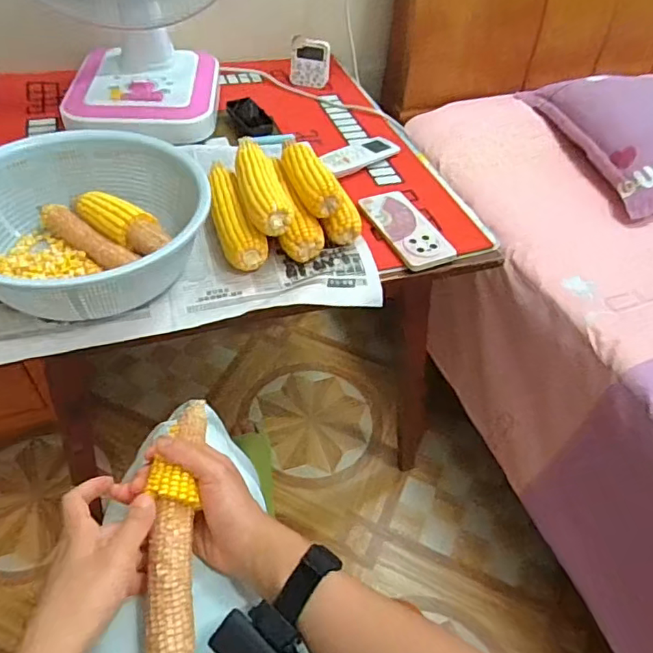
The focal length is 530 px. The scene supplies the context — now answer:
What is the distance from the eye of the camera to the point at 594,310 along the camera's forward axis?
31.24 inches

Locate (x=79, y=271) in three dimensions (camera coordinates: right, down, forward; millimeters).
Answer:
(-296, -66, 639)

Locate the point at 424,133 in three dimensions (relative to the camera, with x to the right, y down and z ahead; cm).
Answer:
(20.6, -40.6, 112.6)

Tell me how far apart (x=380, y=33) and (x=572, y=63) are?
47.6 centimetres

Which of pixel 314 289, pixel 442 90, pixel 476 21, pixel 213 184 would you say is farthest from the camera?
pixel 442 90

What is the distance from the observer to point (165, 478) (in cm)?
42.7

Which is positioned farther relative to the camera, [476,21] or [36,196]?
[476,21]

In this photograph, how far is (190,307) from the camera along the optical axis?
2.090 feet

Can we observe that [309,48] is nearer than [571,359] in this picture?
No

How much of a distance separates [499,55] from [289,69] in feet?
1.639

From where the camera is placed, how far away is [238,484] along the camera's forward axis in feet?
1.445

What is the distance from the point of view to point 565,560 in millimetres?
904

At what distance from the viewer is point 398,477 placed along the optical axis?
3.853ft

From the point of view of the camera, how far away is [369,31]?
1165mm

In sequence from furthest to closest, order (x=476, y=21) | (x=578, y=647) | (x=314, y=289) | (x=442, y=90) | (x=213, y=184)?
1. (x=442, y=90)
2. (x=476, y=21)
3. (x=578, y=647)
4. (x=213, y=184)
5. (x=314, y=289)

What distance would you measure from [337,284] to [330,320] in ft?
2.568

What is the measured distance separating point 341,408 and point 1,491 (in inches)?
29.36

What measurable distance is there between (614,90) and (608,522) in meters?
0.990

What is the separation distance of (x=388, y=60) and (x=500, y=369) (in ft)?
2.412

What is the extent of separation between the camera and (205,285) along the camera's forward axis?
663 mm

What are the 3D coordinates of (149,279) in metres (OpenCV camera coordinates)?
(-0.202, -0.053, 0.610)

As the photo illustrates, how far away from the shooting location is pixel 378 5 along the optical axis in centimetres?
114.0

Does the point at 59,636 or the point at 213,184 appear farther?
the point at 213,184
